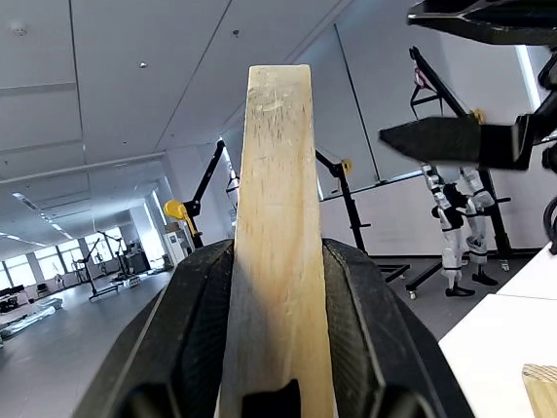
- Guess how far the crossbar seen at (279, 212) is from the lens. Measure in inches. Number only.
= 3.7
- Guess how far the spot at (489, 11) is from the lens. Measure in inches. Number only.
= 4.6
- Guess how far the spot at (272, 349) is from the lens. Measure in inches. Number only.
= 2.9
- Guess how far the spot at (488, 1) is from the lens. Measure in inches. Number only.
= 4.6
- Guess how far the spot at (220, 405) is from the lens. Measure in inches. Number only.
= 2.7
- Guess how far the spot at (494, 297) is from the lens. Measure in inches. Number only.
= 25.3
